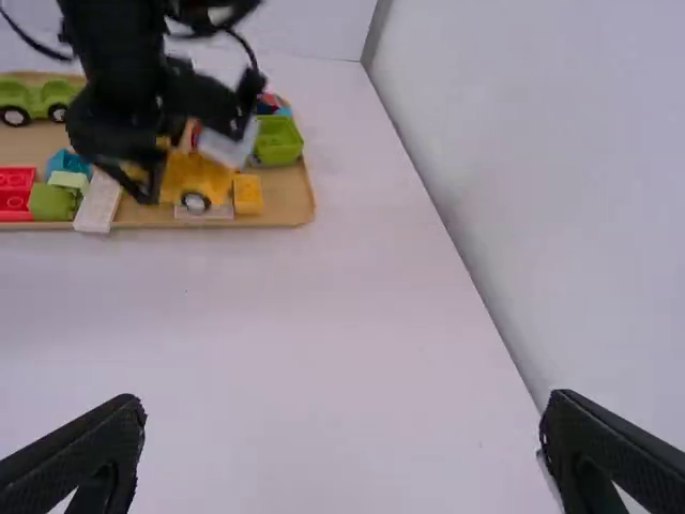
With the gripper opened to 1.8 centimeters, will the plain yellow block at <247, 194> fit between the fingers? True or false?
false
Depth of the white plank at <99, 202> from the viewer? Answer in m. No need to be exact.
Around 0.44 meters.
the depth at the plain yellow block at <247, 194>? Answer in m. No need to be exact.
Close to 0.50 meters.
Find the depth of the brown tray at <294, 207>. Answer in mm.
Approximately 535 millimeters.
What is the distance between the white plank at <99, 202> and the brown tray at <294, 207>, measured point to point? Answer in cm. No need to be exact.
22 centimeters or so.
